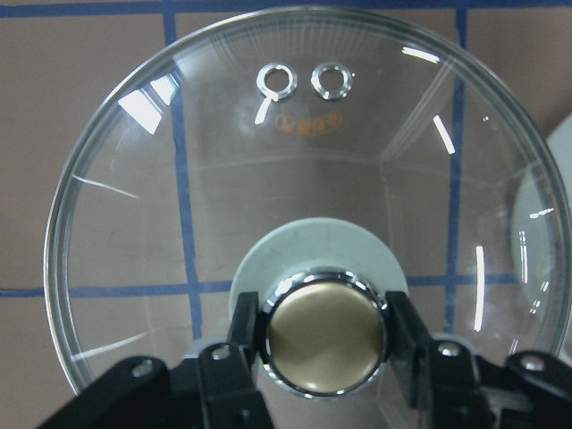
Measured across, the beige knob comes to 0.037 m.
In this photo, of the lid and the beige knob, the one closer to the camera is the beige knob.
